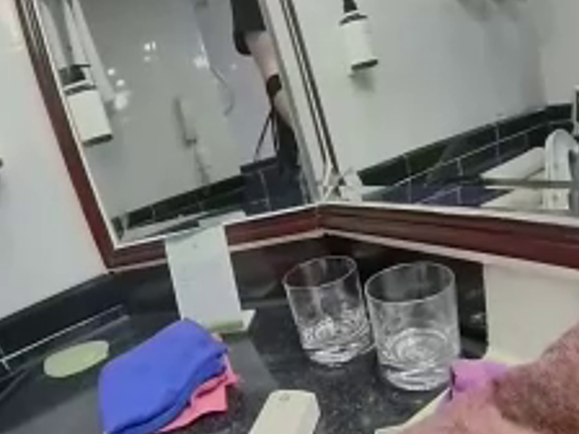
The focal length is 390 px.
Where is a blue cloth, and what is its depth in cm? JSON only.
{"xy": [151, 383], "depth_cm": 40.8}
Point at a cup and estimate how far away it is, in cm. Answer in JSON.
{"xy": [401, 319], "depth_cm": 30.9}
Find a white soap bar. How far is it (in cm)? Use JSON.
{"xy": [283, 432], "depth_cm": 28.8}
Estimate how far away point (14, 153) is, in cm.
53.2
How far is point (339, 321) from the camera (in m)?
0.382
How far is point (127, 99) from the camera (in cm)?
158.4
